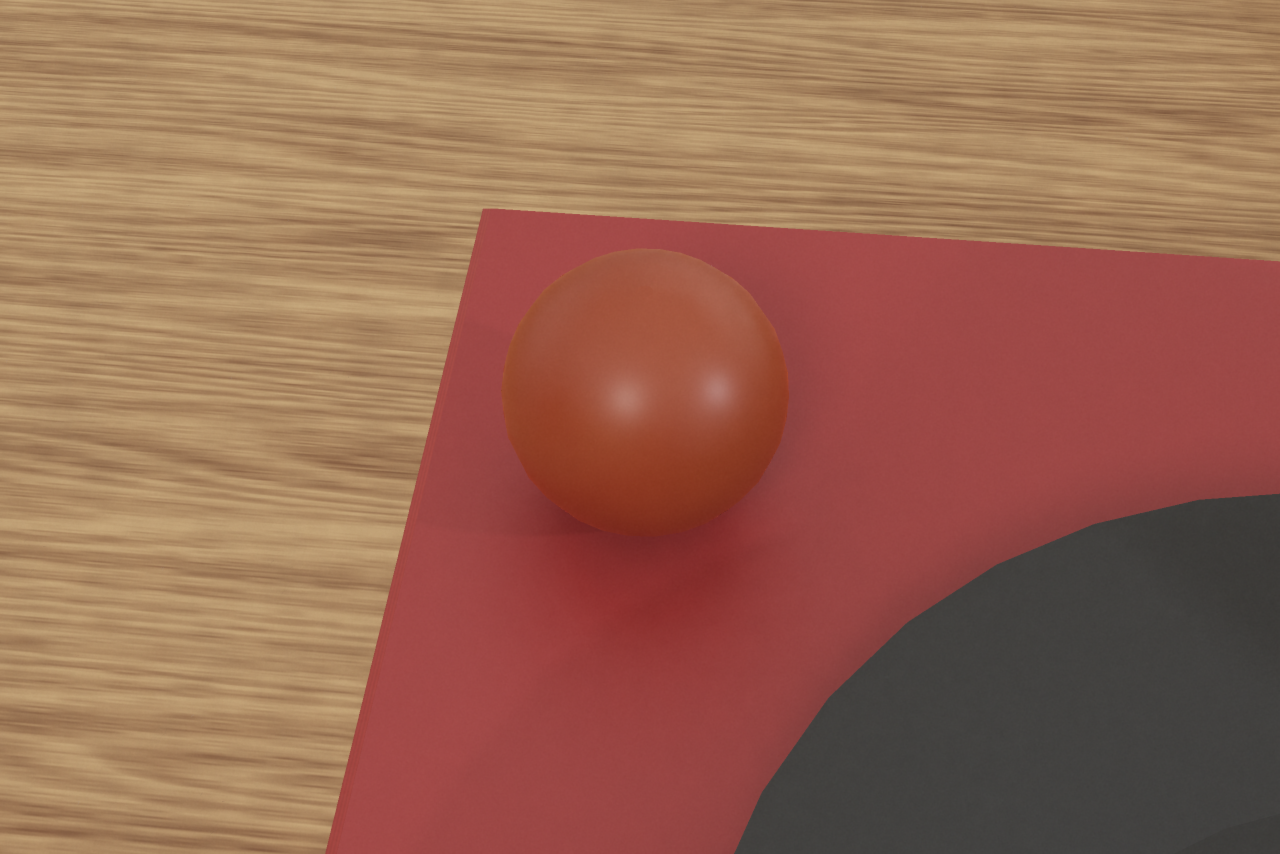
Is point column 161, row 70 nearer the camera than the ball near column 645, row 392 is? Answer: no
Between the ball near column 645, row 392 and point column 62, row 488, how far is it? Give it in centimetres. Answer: 106.5 cm
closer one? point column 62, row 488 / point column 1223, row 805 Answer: point column 1223, row 805
